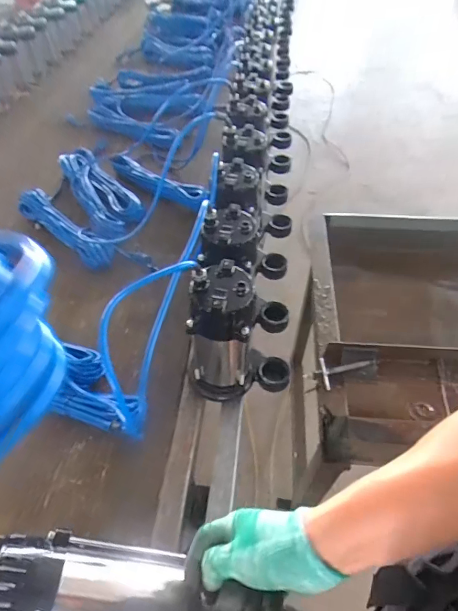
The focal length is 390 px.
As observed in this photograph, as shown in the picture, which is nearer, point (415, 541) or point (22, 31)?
point (415, 541)

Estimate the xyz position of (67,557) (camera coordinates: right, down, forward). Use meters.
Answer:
(-0.162, 0.253, 0.395)

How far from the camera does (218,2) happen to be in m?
1.868

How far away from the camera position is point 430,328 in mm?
969

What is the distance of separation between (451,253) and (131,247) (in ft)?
2.723

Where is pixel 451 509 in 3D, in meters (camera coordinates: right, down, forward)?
(0.185, 0.170, 0.327)

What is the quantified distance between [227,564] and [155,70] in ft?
5.546

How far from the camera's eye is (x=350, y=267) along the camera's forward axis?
1.094m

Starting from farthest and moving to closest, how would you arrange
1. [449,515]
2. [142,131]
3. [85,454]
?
[142,131] → [85,454] → [449,515]

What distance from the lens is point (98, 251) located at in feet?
2.752

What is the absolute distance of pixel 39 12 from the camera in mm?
1461

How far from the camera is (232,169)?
0.714 metres

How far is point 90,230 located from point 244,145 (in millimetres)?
389

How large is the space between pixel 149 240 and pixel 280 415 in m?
0.950

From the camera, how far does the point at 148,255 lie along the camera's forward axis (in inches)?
34.17

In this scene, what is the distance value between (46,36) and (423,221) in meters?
1.534

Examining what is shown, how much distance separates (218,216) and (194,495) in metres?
0.467

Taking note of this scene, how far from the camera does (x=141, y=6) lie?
1979 mm

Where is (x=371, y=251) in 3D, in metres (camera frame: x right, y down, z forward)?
(0.389, -0.148, 1.073)

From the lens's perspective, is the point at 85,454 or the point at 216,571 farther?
the point at 85,454

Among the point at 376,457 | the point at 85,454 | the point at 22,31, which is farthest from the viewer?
the point at 22,31

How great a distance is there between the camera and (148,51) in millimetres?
1672

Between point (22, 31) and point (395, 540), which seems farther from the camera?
point (22, 31)
